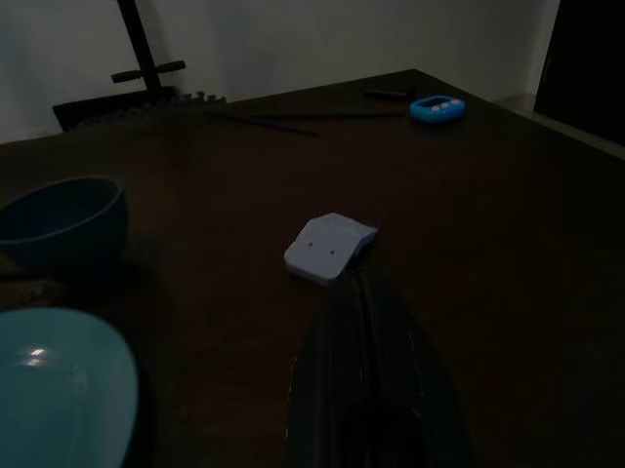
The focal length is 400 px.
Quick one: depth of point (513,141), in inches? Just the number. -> 18.0
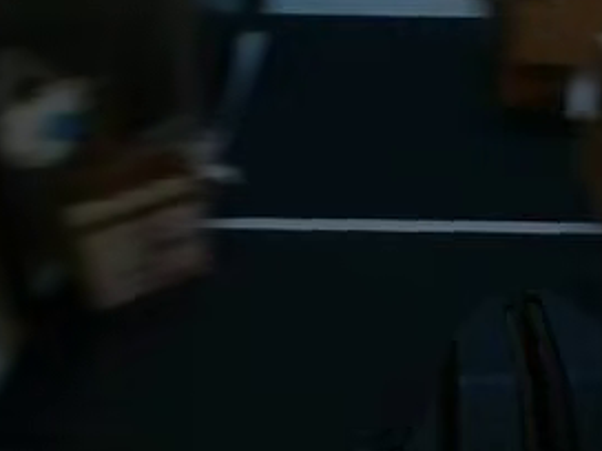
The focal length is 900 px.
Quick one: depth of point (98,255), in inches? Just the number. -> 56.1
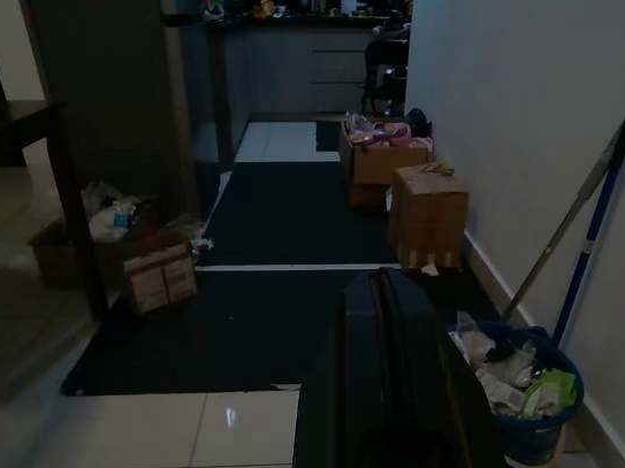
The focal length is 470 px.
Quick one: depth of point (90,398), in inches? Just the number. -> 47.4
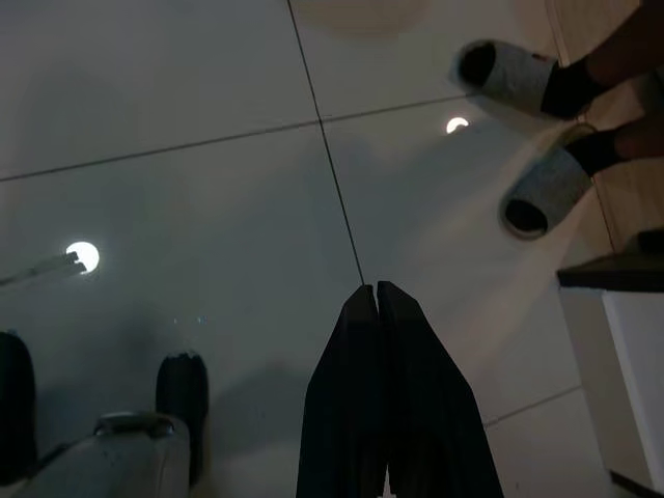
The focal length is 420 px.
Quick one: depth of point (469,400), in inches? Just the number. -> 2.8
